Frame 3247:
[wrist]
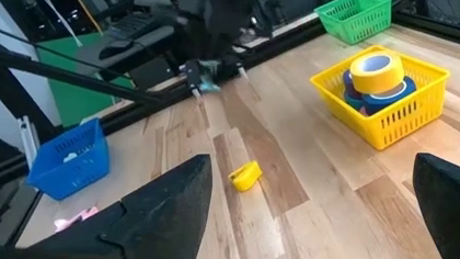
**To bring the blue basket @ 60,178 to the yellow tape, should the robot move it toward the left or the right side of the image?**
right

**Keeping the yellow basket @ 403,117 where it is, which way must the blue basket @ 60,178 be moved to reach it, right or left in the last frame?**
right

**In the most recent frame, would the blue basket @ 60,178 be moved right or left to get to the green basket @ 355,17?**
right

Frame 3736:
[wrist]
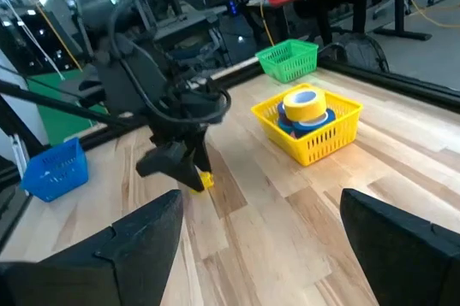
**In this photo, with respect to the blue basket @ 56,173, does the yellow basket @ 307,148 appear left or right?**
right

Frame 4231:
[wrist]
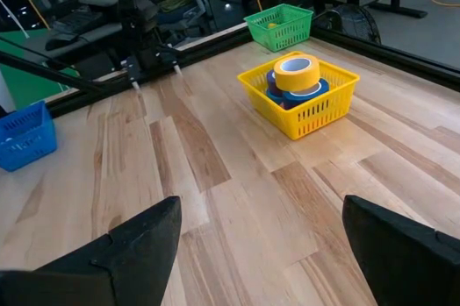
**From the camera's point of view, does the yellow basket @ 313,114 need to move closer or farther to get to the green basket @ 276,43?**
farther

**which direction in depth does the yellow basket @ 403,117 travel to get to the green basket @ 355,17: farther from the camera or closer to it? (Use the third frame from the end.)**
farther

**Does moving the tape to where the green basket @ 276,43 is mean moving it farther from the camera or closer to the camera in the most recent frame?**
farther

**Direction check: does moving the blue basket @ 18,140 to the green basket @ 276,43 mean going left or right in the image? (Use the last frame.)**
right

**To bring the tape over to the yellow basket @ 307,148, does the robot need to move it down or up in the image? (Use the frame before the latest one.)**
down

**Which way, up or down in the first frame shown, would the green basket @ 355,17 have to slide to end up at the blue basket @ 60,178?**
down

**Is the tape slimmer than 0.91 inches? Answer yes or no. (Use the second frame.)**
no

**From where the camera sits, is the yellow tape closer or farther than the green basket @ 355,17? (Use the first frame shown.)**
closer

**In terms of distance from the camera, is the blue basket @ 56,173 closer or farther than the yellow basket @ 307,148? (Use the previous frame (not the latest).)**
farther

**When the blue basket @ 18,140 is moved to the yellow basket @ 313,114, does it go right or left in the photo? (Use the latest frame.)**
right

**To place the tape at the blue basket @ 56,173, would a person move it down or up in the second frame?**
down

